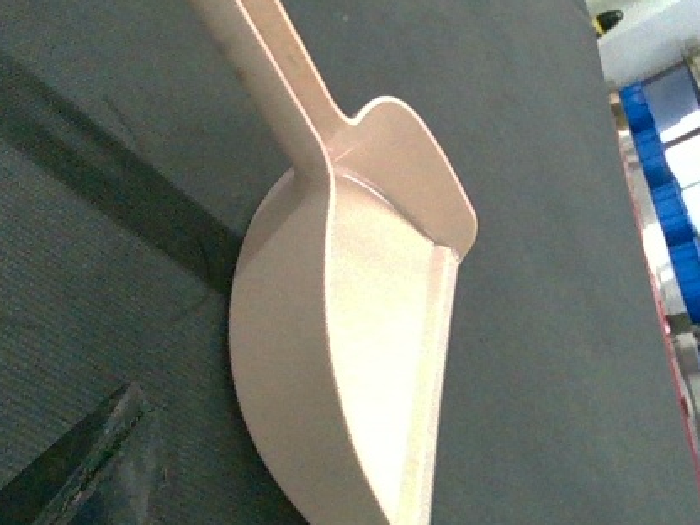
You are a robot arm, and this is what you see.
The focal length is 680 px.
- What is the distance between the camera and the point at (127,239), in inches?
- That's 10.1 inches.
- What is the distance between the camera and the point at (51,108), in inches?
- That's 9.8 inches.
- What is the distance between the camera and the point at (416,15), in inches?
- That's 23.6 inches.
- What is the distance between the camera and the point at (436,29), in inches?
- That's 24.9 inches.
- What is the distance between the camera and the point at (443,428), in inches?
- That's 15.1 inches.
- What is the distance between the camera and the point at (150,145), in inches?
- That's 11.0 inches.
